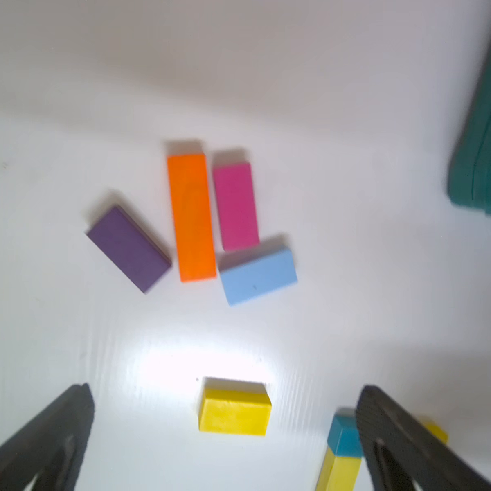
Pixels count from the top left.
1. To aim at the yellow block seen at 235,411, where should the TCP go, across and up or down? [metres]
0.01 m to the right and 0.14 m down
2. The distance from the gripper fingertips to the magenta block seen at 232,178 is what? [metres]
About 0.14 m
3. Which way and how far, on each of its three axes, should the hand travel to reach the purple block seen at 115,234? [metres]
0.08 m to the left, 0.00 m up and 0.12 m forward
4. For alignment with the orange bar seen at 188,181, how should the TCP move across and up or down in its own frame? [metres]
0.03 m to the left and 0.04 m up
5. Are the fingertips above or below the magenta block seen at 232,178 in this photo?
Below
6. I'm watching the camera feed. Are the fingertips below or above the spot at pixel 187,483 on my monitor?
Above
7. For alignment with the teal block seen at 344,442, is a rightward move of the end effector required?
Yep
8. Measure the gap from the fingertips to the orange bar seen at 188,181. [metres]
About 0.14 m
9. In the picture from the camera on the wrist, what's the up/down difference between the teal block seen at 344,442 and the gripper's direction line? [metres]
0.18 m down
